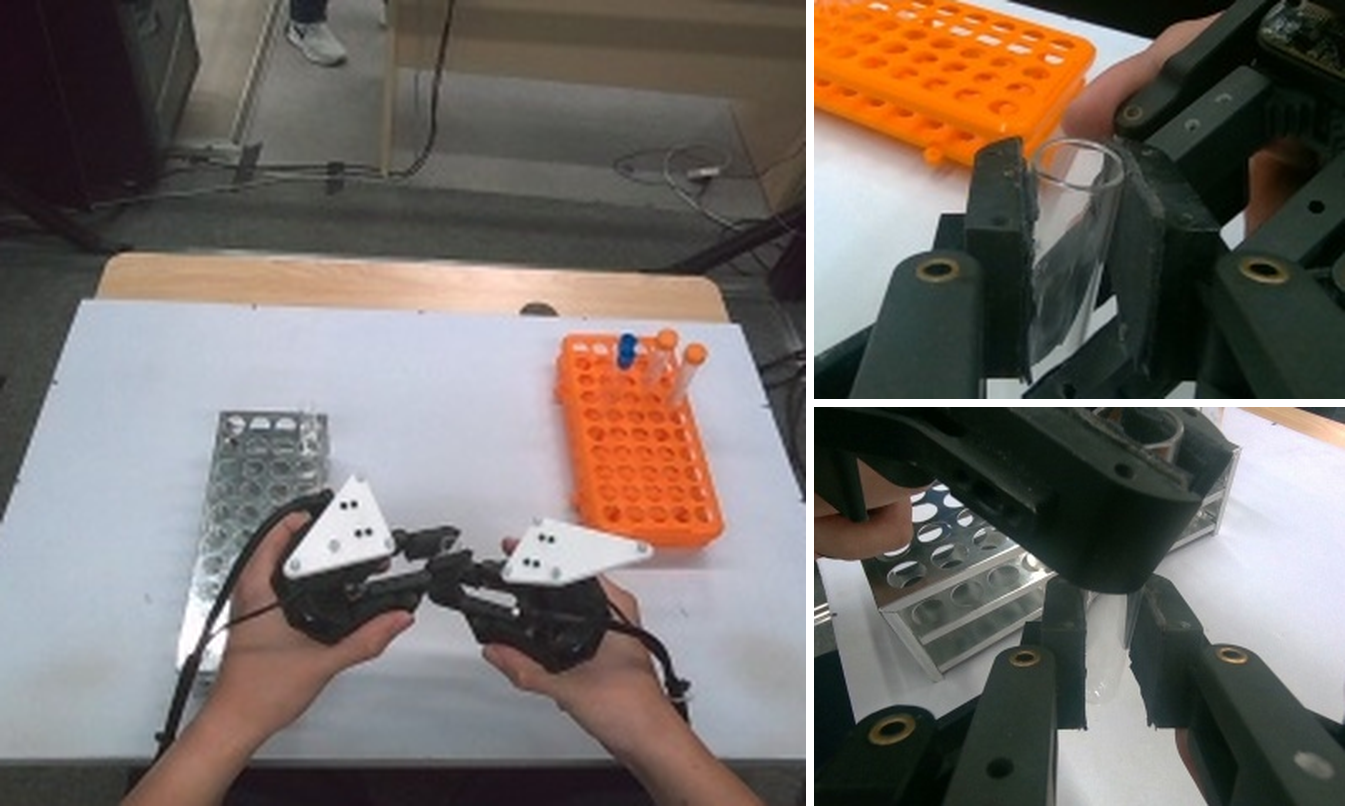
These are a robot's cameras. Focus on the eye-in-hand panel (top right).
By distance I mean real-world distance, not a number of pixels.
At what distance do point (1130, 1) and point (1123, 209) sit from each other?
1.041 meters

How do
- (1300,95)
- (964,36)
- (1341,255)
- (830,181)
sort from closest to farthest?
(1341,255)
(1300,95)
(830,181)
(964,36)

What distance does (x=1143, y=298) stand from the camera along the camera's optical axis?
8.6cm

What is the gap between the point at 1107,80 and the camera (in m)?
0.147

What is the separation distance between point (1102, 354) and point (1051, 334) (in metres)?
0.017

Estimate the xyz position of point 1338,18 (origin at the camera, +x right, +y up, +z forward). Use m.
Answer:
(0.058, 0.041, 0.130)

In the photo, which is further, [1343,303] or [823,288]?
[823,288]

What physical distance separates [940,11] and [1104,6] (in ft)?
2.497

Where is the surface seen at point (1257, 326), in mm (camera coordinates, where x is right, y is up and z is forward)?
(20, -14, 66)

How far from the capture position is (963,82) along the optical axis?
318mm

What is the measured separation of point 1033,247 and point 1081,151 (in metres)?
0.023

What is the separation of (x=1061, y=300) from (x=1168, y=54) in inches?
3.14

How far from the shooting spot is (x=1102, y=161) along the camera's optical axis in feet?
0.341

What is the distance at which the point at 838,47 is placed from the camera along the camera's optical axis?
1.080ft

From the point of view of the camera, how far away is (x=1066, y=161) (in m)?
0.106

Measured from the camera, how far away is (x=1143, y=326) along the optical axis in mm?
86

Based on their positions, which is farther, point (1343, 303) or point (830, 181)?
point (830, 181)

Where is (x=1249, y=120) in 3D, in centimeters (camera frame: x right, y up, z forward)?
(4.1, 1.9, 13.9)

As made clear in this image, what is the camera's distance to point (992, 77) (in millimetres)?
332

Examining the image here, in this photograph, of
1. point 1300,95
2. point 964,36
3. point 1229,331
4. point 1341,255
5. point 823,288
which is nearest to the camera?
point 1229,331

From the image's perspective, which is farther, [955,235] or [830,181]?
[830,181]

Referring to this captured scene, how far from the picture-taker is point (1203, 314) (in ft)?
0.270

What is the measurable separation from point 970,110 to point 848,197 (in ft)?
0.285
